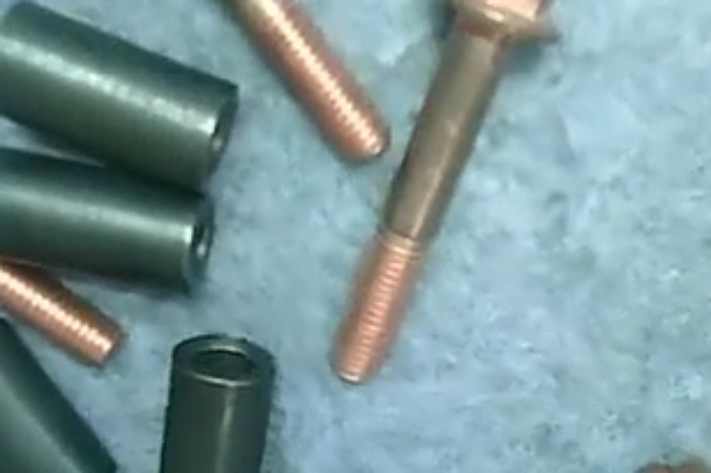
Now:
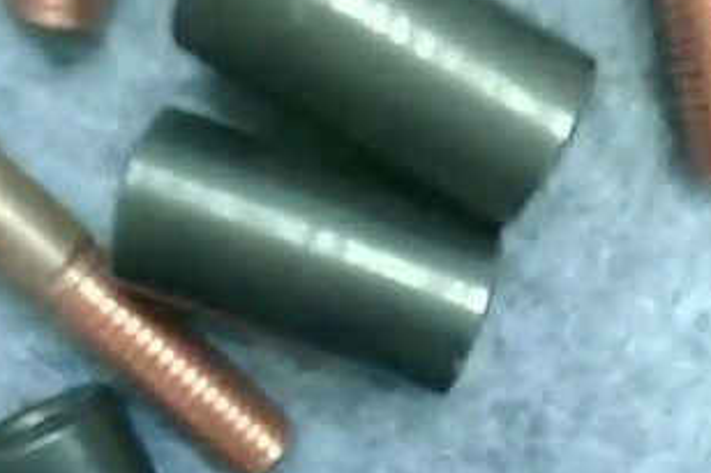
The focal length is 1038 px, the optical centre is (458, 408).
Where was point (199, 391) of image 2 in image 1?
[53, 313]
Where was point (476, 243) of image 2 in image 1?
[189, 198]
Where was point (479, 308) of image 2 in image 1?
[194, 235]
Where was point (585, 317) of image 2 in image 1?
[284, 232]
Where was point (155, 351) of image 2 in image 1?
[21, 292]
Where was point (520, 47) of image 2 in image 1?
[181, 84]
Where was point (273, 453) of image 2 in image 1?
[106, 346]
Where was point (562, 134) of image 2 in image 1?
[212, 130]
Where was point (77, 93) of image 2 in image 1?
out of view
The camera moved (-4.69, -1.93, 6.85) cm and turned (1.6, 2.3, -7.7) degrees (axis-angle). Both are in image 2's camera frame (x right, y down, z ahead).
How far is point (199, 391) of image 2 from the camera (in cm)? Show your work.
Match in image 1: (53, 313)
Lens distortion: small
With the camera's turn undone = (53, 313) rotated by (-1.6, -2.3, 7.7) degrees = (20, 284)
Shift in x = 20 - 199 = -179 px
Pixels from centre = 20 - 458 = -438 px
Depth = (focal length · move right - pixels from centre · move ahead) / shift = (1038 · (-4.69) - (-438) · 6.85) / (-179) = (-4868.22 - (-3000.3)) / (-179) = -1867.92 / (-179) = 10.4 cm
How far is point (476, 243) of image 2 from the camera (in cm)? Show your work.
Match in image 1: (189, 198)
Lens distortion: small
With the camera's turn undone = (189, 198) rotated by (-1.6, -2.3, 7.7) degrees = (175, 189)
Shift in x = 175 - 476 = -301 px
Pixels from centre = 175 - 458 = -283 px
Depth = (focal length · move right - pixels from centre · move ahead) / shift = (1038 · (-4.69) - (-283) · 6.85) / (-301) = (-4868.22 - (-1938.55)) / (-301) = -2929.67 / (-301) = 9.7 cm
